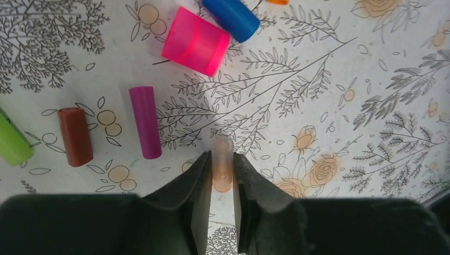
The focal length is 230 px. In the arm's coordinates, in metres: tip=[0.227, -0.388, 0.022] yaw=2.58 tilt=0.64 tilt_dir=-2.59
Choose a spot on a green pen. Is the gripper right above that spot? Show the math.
Green pen: at (16, 151)
Where the gripper would land: (222, 158)
Error right in the image ≈ -0.108 m
Error up in the image ≈ 0.018 m
Image right, in the arm's axes = (cos(yaw), sin(yaw)) = (cos(2.58), sin(2.58)) = (-0.846, 0.533)
Image up, in the arm's axes = (-sin(yaw), cos(yaw)) = (-0.533, -0.846)
Move = error right * image right + error up * image up = -0.108 * (-0.846, 0.533) + 0.018 * (-0.533, -0.846) = (0.082, -0.073) m
Goal = tip + move = (0.227, -0.388) + (0.082, -0.073) = (0.309, -0.461) m
Distance to move = sqrt(0.082^2 + (-0.073)^2) = 0.110 m
Lined up (within 0.02 m)? 0.110 >= 0.02, so no
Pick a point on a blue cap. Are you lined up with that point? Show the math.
Blue cap: at (236, 18)
Where the gripper would land: (222, 158)
Error right in the image ≈ 0.005 m
Error up in the image ≈ 0.082 m
Image right, in the arm's axes = (cos(yaw), sin(yaw)) = (cos(2.58), sin(2.58)) = (-0.846, 0.533)
Image up, in the arm's axes = (-sin(yaw), cos(yaw)) = (-0.533, -0.846)
Move = error right * image right + error up * image up = 0.005 * (-0.846, 0.533) + 0.082 * (-0.533, -0.846) = (-0.048, -0.067) m
Goal = tip + move = (0.227, -0.388) + (-0.048, -0.067) = (0.179, -0.455) m
Distance to move = sqrt((-0.048)^2 + (-0.067)^2) = 0.082 m
Lined up (within 0.02 m)? 0.082 >= 0.02, so no
